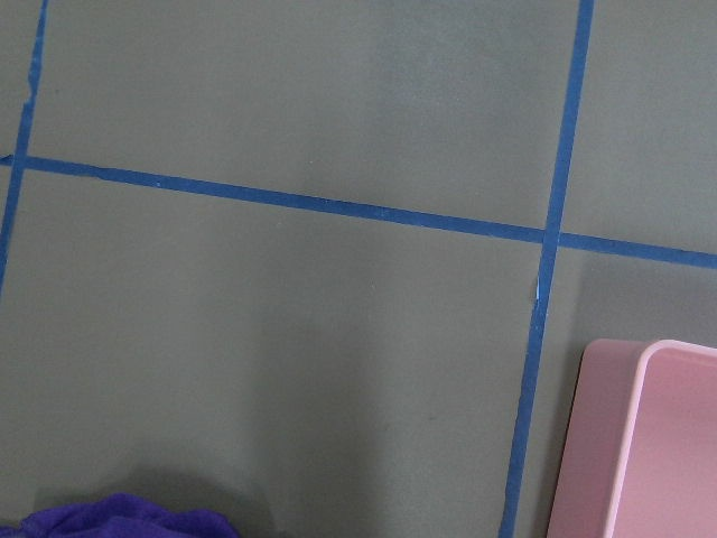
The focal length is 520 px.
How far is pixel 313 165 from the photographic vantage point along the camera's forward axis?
376 mm

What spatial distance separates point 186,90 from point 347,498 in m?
0.320

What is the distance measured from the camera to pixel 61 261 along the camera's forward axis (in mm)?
389

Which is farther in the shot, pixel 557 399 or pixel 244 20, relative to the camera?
pixel 244 20

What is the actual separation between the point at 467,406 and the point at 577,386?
0.076 m

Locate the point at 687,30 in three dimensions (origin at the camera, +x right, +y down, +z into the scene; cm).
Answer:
(22.9, -16.5, 36.0)

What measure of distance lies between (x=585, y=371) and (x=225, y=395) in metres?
0.250

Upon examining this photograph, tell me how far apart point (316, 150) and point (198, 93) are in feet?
0.324

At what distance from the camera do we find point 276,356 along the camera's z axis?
1.228 ft

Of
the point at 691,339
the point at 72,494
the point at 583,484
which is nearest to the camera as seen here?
the point at 583,484

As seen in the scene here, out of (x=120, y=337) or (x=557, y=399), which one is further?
(x=120, y=337)

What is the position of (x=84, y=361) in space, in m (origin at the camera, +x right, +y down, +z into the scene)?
(-0.205, 0.070, 0.385)

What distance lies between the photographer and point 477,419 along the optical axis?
1.189 feet

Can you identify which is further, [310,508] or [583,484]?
[310,508]

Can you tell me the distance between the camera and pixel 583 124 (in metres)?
0.363

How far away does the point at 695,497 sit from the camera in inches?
13.63

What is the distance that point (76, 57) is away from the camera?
393 mm

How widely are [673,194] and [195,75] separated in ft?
1.156

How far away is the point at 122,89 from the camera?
38.9cm

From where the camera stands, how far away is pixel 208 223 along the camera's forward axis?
0.381m

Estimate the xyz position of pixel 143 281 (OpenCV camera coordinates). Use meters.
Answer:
(-0.160, 0.011, 0.383)

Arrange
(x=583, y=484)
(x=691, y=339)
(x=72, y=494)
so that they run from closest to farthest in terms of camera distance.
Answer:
(x=583, y=484), (x=691, y=339), (x=72, y=494)

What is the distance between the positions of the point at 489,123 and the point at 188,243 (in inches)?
9.20
